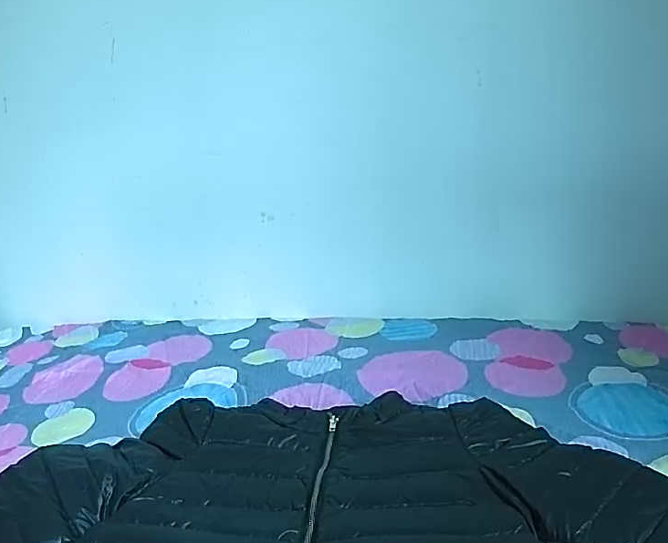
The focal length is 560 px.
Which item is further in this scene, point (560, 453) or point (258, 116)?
point (258, 116)

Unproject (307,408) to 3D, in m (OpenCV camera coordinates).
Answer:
(-0.033, 0.163, 0.664)

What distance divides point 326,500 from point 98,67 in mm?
962

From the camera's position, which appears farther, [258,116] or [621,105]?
[258,116]

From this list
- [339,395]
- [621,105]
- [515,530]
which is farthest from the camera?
[621,105]

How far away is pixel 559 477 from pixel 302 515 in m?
0.24

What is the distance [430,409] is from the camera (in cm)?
61.7

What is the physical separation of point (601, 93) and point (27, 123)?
113.2 centimetres

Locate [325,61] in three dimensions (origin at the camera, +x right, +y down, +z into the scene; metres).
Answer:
(-0.029, -0.369, 0.937)

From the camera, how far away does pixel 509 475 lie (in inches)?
18.66

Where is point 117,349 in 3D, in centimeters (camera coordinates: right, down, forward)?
(-39.8, 12.1, 96.3)

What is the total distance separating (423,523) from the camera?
43.0 centimetres

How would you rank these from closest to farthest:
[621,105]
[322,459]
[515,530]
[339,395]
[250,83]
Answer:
[515,530]
[322,459]
[339,395]
[621,105]
[250,83]

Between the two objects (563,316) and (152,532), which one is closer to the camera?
(152,532)

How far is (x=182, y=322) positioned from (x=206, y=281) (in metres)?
0.09

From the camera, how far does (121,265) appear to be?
1.10m

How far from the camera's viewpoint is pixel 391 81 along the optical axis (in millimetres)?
922

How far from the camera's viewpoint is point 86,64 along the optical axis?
1023 mm

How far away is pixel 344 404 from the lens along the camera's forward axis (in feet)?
2.28

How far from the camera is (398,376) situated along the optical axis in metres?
0.76

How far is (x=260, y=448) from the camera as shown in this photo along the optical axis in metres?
0.57

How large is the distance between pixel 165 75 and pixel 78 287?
46.9cm

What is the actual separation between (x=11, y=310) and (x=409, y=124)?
977 millimetres
